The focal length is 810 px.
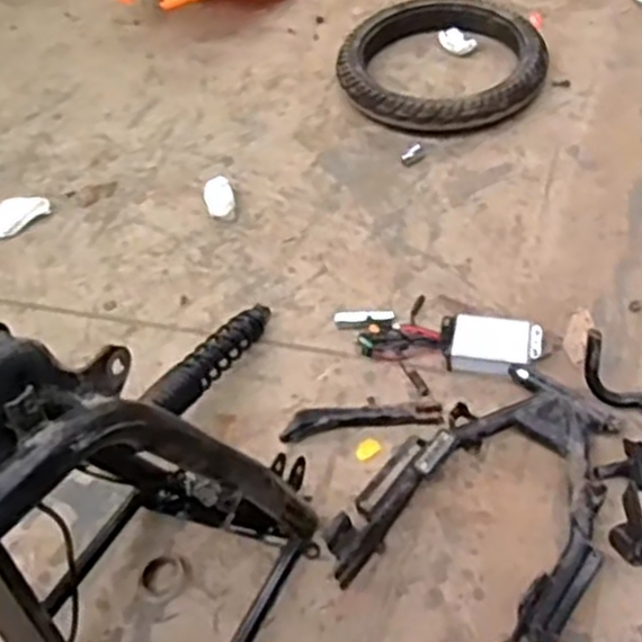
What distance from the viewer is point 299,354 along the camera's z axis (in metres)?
1.086

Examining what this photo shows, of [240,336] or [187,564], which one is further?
[240,336]

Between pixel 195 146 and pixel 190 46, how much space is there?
304mm

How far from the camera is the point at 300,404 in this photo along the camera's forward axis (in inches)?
41.26

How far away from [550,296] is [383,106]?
1.468 feet

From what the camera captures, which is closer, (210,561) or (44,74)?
(210,561)

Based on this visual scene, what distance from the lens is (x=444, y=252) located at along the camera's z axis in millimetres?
1158

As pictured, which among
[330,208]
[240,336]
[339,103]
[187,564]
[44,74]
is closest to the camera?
[187,564]

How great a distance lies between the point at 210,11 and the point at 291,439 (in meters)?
1.007

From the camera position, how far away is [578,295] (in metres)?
1.071

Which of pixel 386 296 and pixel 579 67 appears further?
pixel 579 67

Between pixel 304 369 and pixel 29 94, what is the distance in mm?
813

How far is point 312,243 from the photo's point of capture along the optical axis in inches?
47.24

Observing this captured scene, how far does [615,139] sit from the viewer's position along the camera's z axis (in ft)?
4.107

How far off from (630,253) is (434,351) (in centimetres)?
32.1

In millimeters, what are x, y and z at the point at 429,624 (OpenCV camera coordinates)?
(115, 310, 861)

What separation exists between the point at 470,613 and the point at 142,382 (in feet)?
1.654

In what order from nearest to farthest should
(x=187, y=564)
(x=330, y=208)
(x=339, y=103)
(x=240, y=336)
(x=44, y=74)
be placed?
1. (x=187, y=564)
2. (x=240, y=336)
3. (x=330, y=208)
4. (x=339, y=103)
5. (x=44, y=74)

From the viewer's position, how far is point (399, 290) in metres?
1.129

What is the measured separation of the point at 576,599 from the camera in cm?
82.1

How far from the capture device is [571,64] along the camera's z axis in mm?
1361

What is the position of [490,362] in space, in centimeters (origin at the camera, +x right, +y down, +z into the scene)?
(21.2, 5.0, 99.8)

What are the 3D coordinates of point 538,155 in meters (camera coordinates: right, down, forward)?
(0.348, -0.264, 1.241)
